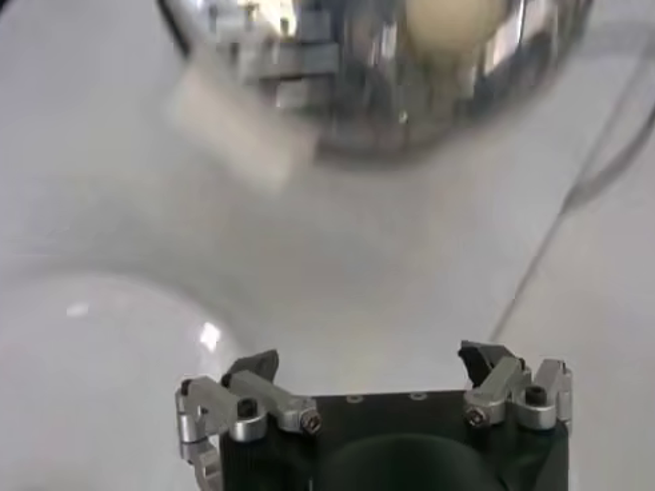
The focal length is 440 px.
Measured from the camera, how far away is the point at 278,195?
0.463 meters

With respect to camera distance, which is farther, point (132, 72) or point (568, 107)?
point (568, 107)

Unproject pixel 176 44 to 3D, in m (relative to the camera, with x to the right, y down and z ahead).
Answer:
(-0.145, -0.193, 0.433)

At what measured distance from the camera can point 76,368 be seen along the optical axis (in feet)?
1.388

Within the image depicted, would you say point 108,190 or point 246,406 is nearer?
point 246,406

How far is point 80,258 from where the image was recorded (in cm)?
42.2

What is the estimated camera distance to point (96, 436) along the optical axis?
42.9 cm

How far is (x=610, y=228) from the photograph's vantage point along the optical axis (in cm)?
53.0

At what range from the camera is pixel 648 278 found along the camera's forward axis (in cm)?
55.1

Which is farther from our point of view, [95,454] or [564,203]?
[564,203]

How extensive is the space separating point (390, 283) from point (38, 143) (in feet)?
1.206

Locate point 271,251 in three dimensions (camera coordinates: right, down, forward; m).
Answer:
(-0.057, 0.006, 0.463)

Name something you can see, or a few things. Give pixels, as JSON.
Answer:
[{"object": "steamer", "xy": [371, 92]}]

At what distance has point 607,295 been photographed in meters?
0.539

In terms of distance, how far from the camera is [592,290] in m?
0.532

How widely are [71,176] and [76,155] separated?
0.067 ft

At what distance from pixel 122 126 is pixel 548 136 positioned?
1.559 feet

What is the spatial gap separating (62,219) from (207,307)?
0.506 ft
